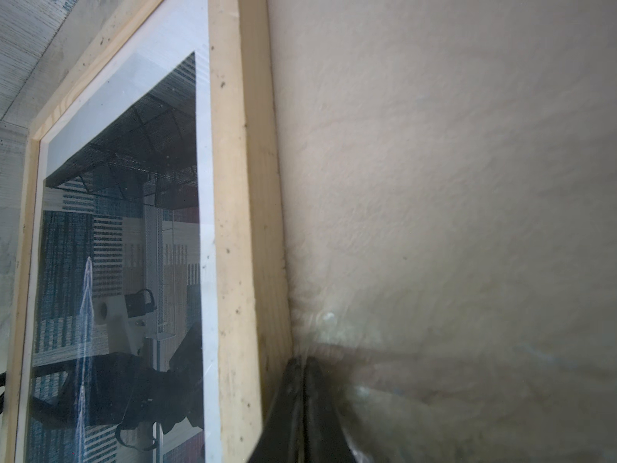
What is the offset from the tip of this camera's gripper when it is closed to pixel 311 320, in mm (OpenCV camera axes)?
(4, -17, 7)

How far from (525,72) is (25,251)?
0.449 m

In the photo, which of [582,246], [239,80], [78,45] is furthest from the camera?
[78,45]

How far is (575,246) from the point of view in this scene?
0.065m

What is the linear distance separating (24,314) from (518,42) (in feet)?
1.501

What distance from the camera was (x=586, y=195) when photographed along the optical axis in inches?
2.53

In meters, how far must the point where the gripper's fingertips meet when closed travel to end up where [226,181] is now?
0.077

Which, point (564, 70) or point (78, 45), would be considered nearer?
point (564, 70)

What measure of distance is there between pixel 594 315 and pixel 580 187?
29 mm

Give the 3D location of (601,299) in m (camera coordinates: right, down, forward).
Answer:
(0.068, 0.015, 0.062)

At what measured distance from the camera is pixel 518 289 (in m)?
0.070

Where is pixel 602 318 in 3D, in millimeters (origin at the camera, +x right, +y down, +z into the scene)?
(68, 19, 62)

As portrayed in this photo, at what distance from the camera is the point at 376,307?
3.50 inches

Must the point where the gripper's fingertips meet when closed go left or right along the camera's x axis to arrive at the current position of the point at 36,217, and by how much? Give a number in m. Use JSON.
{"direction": "left", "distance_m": 0.307}

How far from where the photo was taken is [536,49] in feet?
0.232

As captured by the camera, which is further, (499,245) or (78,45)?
(78,45)

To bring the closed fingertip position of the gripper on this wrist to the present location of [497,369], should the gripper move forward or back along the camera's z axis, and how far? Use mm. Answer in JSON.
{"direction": "back", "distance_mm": 24}

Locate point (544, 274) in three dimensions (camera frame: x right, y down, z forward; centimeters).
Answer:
(6.0, 1.0, 6.7)

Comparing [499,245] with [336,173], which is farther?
[336,173]

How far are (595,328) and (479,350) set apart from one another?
2.4cm

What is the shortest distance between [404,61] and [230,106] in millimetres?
69

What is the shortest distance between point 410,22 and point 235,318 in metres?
0.116

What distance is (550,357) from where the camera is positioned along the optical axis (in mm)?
66

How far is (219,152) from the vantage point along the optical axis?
11.1 cm

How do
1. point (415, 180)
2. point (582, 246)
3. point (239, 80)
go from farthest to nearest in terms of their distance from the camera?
point (239, 80) → point (415, 180) → point (582, 246)

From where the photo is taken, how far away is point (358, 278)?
0.093 metres

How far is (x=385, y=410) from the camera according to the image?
8.5 cm
